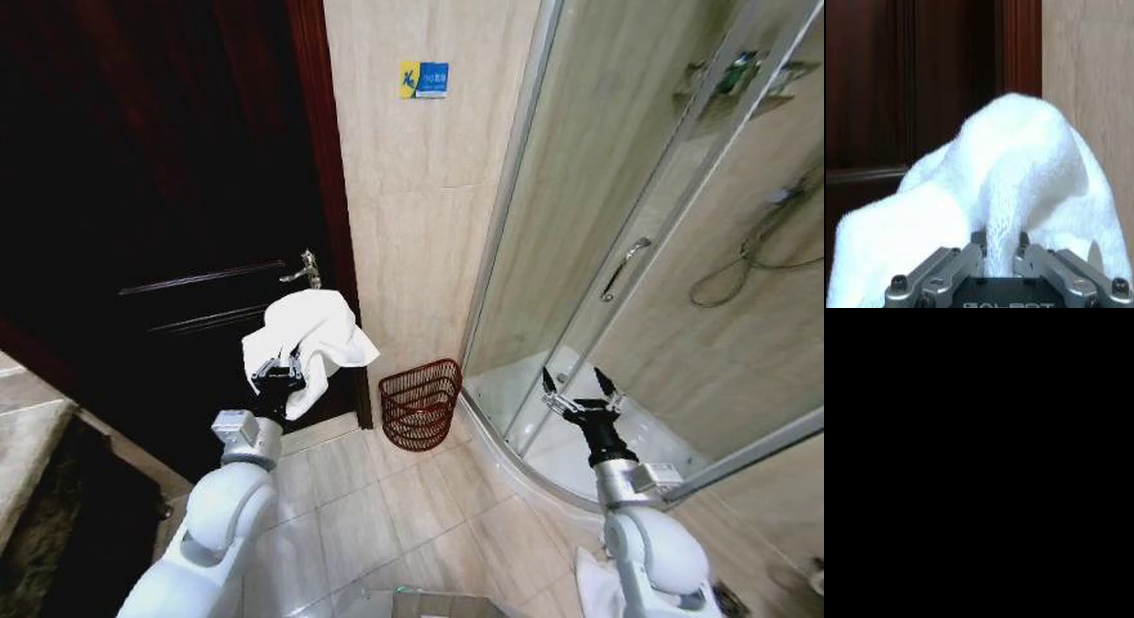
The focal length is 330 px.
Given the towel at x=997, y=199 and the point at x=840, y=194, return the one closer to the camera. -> the towel at x=997, y=199
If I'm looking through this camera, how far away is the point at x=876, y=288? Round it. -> 0.17 m
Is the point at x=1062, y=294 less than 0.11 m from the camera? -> no
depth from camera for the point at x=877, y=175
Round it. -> 0.59 m
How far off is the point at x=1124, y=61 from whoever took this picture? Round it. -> 0.63 m
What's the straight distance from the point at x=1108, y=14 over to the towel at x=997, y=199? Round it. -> 0.53 m
